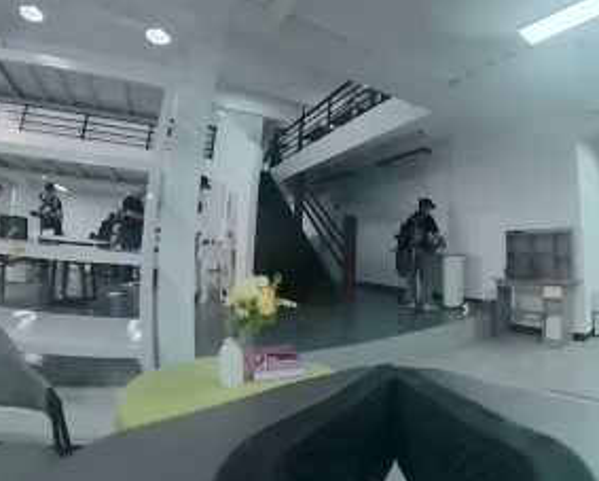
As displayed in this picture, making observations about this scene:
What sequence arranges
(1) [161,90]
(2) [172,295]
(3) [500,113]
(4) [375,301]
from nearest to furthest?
1. (1) [161,90]
2. (2) [172,295]
3. (3) [500,113]
4. (4) [375,301]

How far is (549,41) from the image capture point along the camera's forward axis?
72.44 inches

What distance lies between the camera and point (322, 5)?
2097mm

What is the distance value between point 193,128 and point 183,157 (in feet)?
0.677

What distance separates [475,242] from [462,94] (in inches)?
80.95

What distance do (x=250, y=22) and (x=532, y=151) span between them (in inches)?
137.41

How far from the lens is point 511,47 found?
6.857ft

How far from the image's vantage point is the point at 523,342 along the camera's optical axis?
9.865ft

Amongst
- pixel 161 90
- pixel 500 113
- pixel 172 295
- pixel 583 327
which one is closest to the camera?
pixel 161 90

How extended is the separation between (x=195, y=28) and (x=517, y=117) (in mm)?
3837

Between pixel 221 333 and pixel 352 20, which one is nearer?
pixel 352 20

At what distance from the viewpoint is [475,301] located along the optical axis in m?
3.948

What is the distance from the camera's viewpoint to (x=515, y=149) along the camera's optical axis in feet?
11.051

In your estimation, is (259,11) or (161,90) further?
(259,11)

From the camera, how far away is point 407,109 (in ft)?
12.083

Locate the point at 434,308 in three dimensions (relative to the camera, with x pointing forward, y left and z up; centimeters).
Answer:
(397.9, -175.0, -94.9)

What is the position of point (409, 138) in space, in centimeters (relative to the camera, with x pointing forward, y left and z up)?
(481.8, -174.7, 166.8)

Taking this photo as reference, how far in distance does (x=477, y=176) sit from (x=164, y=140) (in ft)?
13.002

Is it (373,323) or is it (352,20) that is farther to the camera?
(373,323)

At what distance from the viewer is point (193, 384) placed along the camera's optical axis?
3.006 ft

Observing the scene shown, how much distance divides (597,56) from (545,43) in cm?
63.0

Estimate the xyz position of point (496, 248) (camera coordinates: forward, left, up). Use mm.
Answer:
(3645, -2531, -169)

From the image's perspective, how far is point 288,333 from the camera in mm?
3090
